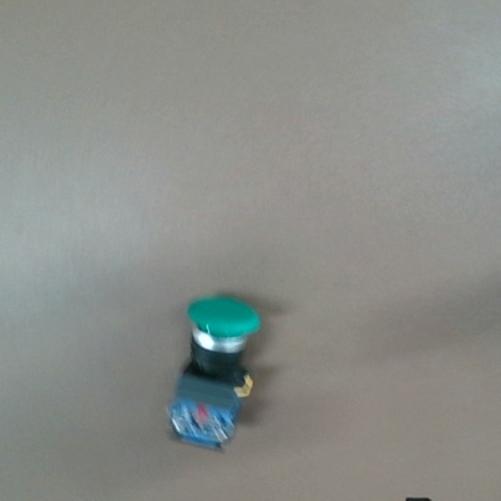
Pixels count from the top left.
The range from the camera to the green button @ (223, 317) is 268 mm.
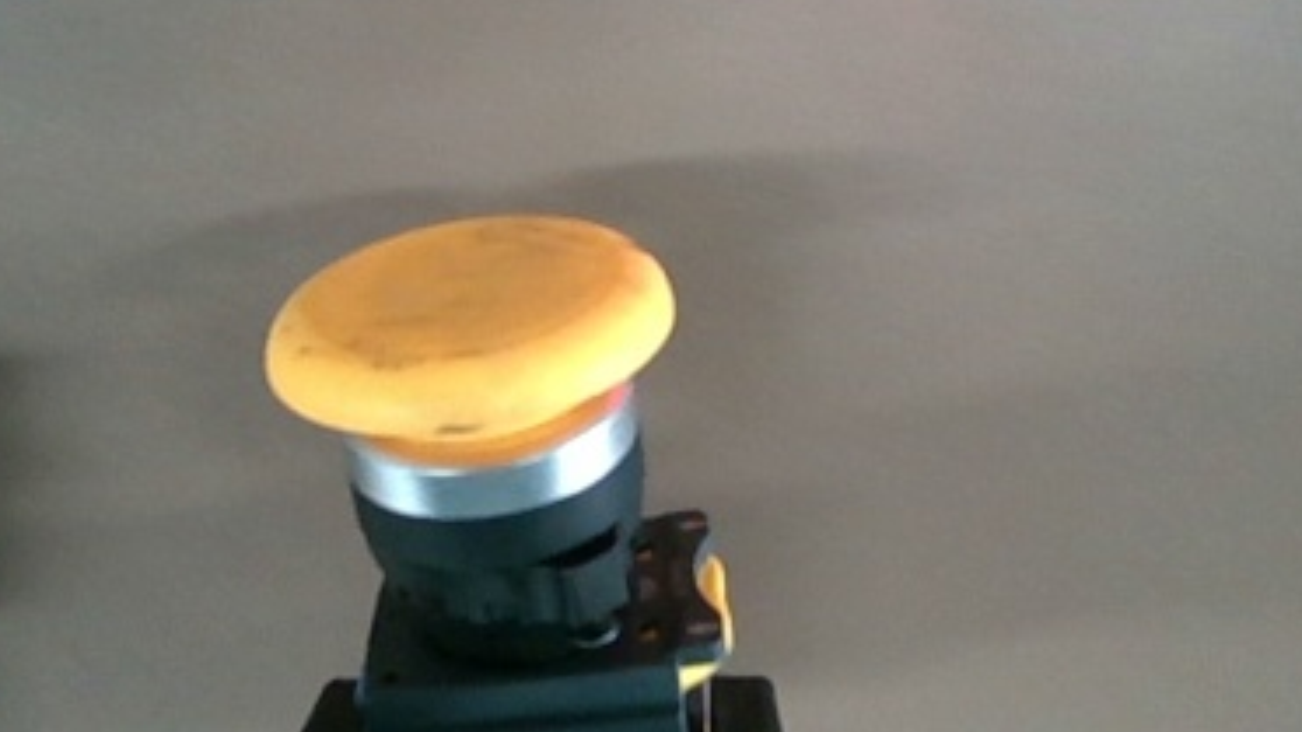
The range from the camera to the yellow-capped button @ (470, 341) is 124 mm.
